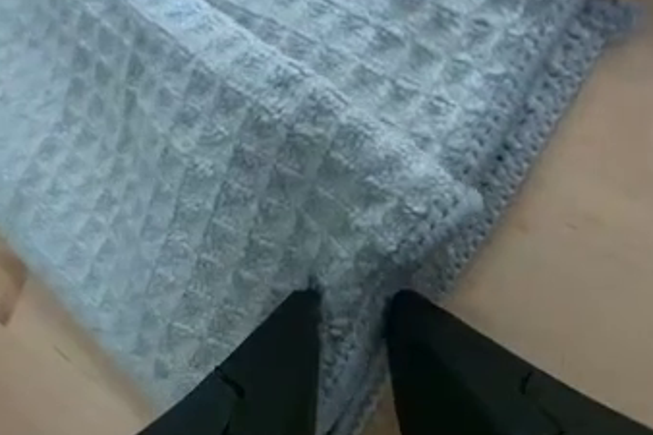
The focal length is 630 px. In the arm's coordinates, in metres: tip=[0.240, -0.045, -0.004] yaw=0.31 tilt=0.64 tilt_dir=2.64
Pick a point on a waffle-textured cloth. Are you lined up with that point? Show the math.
Waffle-textured cloth: pixel (232, 74)
Where the gripper would land if lowered vertically: (363, 326)
Error right in the image ≈ -0.020 m
Error up in the image ≈ 0.044 m
Image right, in the arm's axes = (cos(yaw), sin(yaw)) = (cos(0.31), sin(0.31)) = (0.952, 0.305)
Image up, in the arm's axes = (-sin(yaw), cos(yaw)) = (-0.305, 0.952)
Move = error right · image right + error up · image up = -0.020 · (0.952, 0.305) + 0.044 · (-0.305, 0.952) = (-0.032, 0.036) m
Target = tip + move = (0.240, -0.045) + (-0.032, 0.036) = (0.208, -0.009) m
Distance to move = √((-0.032)² + 0.036²) = 0.048 m
Lined up (within 0.02 m)? 0.048 ≥ 0.02, so no
